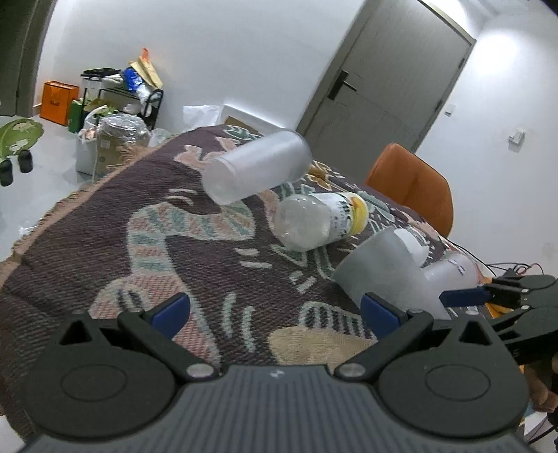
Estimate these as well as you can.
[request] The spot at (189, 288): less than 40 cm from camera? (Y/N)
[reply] Y
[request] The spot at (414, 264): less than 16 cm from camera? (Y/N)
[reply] N
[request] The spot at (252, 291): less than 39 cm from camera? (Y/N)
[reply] Y
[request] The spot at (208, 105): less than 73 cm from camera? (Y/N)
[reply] N
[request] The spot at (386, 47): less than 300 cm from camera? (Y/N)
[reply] Y
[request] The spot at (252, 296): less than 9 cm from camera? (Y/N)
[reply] N
